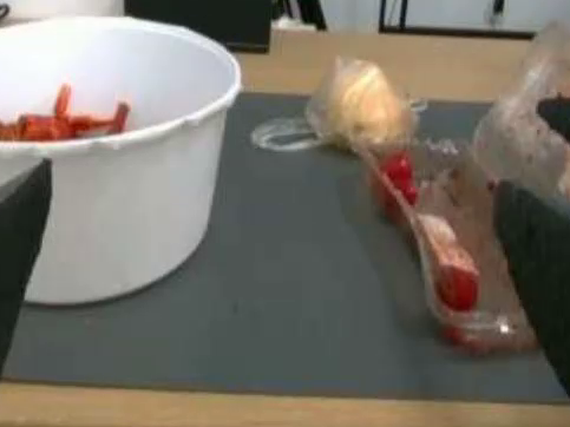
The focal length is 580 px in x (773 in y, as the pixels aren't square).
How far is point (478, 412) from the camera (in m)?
0.312
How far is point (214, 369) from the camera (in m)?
0.330
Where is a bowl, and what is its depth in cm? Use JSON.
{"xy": [73, 148], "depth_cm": 30.7}
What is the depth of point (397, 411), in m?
0.311
